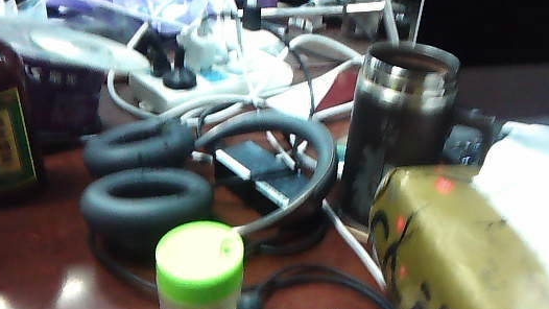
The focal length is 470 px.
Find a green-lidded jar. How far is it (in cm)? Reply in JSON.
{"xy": [201, 290], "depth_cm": 26.5}
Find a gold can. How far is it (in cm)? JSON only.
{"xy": [478, 286], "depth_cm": 26.4}
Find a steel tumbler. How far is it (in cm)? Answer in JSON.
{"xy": [397, 134], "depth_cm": 37.6}
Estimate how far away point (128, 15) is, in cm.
76.2
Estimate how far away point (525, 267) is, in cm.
27.4
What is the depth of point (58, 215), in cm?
41.8
